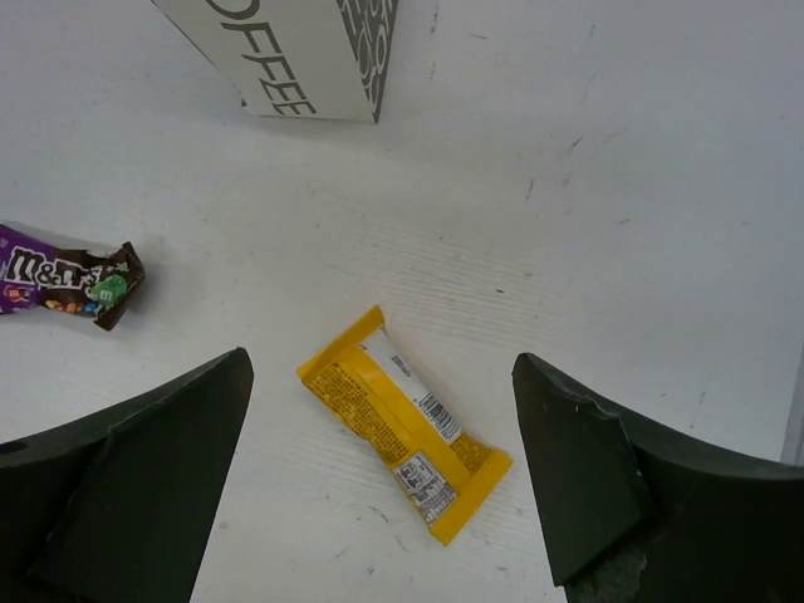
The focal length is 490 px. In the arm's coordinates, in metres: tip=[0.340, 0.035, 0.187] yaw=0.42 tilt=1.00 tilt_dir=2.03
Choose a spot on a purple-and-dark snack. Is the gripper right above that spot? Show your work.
Purple-and-dark snack: at (73, 282)
Going straight down, the gripper lands at: (407, 364)
Offset right in the picture ≈ -0.206 m
Offset up in the picture ≈ 0.049 m
Picture right, in the arm's axes = (cos(yaw), sin(yaw)) = (cos(0.42), sin(0.42)) = (0.913, 0.408)
Picture up, in the arm's axes = (-sin(yaw), cos(yaw)) = (-0.408, 0.913)
Move = offset right × picture right + offset up × picture up = -0.206 × (0.913, 0.408) + 0.049 × (-0.408, 0.913) = (-0.208, -0.039) m
Target = tip + move = (0.340, 0.035) + (-0.208, -0.039) = (0.132, -0.004) m
Distance to move = √((-0.208)² + (-0.039)²) = 0.212 m
Lined up (within 0.02 m)? 0.212 ≥ 0.02, so no
